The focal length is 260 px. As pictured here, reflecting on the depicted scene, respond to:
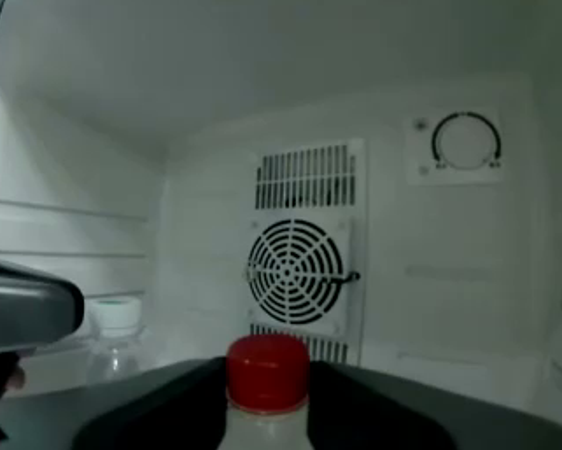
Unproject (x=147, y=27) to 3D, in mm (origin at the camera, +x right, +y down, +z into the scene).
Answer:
(-76, -115, 121)

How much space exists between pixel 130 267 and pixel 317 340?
0.205 meters

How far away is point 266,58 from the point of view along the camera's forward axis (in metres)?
0.149

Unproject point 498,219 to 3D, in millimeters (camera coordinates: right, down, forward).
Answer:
(134, -4, 136)

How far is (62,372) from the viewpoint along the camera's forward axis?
0.187 metres

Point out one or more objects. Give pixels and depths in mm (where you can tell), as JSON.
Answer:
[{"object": "dial", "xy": [468, 140], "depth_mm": 149}, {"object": "round fan grille", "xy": [300, 268], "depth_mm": 190}, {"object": "white-capped bottle", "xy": [112, 317], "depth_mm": 133}, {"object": "red cap", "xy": [268, 377]}]

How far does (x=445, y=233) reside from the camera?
0.152 metres

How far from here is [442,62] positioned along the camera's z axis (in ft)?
0.417

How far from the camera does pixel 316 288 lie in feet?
0.603

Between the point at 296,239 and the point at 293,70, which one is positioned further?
the point at 296,239

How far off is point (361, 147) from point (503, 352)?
16.6 centimetres

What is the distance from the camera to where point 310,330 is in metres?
0.186

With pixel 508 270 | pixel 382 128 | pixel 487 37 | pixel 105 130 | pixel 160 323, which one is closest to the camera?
pixel 487 37

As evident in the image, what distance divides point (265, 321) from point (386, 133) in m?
0.173

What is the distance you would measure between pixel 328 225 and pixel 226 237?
0.325 ft

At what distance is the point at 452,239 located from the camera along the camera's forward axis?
15.0 centimetres

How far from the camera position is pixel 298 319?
190 mm

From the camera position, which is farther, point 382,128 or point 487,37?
point 382,128
